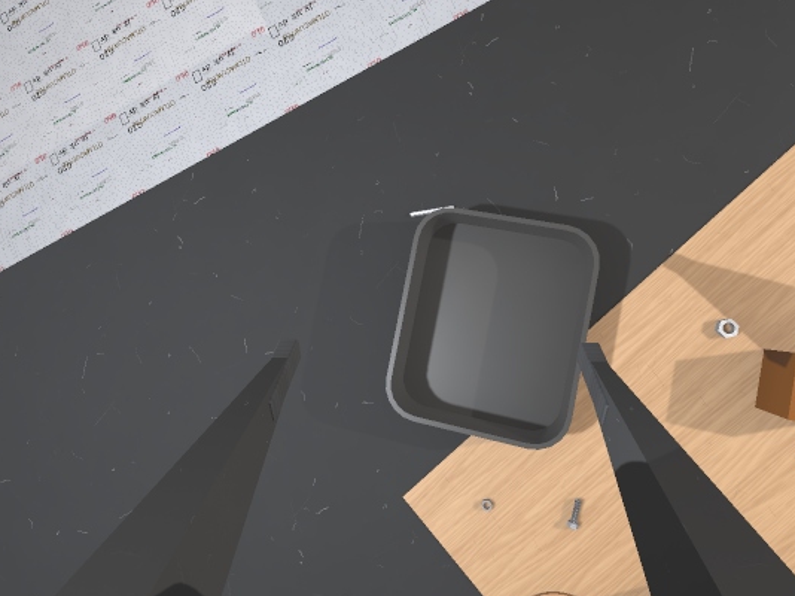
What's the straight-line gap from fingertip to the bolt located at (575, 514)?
0.358 m.
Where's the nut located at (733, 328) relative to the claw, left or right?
Right.
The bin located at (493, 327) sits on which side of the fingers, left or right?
Right.
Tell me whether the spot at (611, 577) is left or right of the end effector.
Right.
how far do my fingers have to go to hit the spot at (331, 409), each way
0.113 m left / 0.258 m down / 0.227 m forward.
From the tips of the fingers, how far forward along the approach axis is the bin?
0.251 m.
